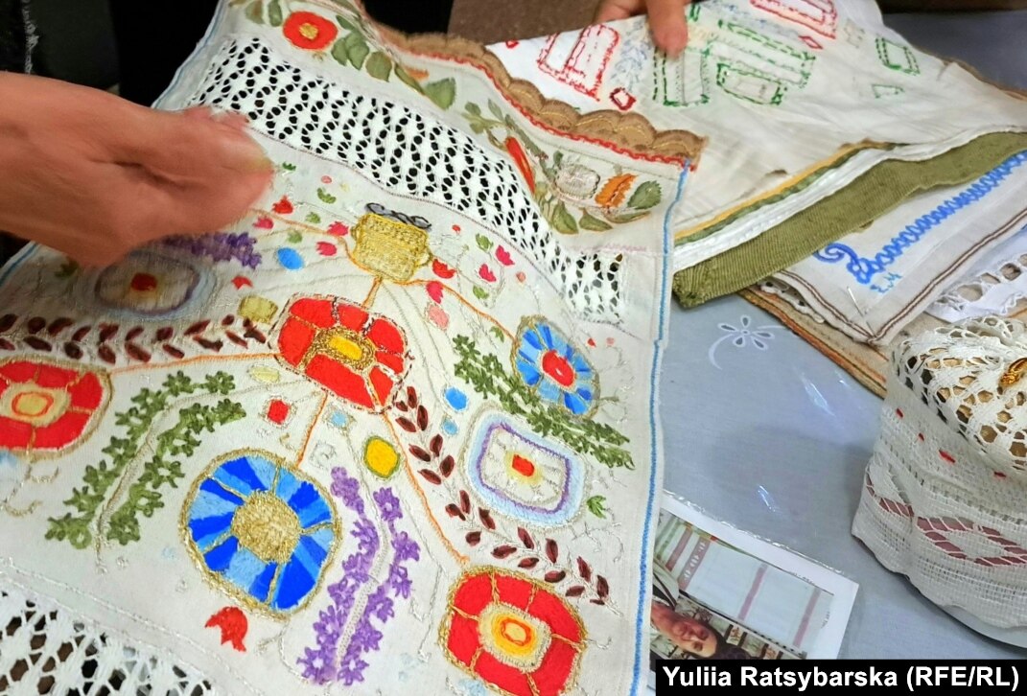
distance from camera to the white lace openwork panel near x=403, y=158?
Options: 20 cm | 37 cm | 68 cm | 11 cm
68 cm
Tell me if the scalloped gold trim near x=555, y=111 is farther away than pixel x=233, y=587.
Options: Yes | No
Yes
What is the Euclidean distance between the scalloped gold trim near x=555, y=111 and the white lace openwork panel near x=403, y=158?
Options: 32 cm | 18 cm
18 cm
Range to pixel x=775, y=543?
Options: 138 cm | 97 cm | 69 cm
69 cm
Between pixel x=738, y=313 and pixel x=241, y=247, which is at greater depth?
Options: pixel x=241, y=247 | pixel x=738, y=313
pixel x=738, y=313
